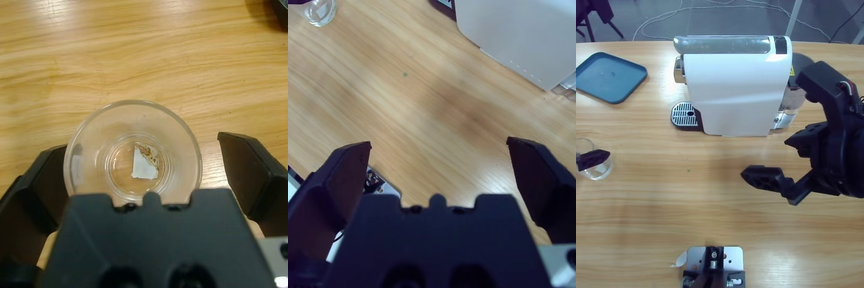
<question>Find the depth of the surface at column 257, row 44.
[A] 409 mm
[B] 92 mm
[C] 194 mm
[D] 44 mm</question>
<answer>C</answer>
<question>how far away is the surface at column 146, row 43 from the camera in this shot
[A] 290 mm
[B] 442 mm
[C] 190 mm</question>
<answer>C</answer>
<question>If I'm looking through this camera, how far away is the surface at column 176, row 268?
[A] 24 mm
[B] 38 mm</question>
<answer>B</answer>
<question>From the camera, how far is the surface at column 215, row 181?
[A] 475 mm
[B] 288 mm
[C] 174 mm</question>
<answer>C</answer>
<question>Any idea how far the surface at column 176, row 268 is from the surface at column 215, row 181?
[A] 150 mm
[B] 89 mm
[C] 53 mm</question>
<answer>A</answer>
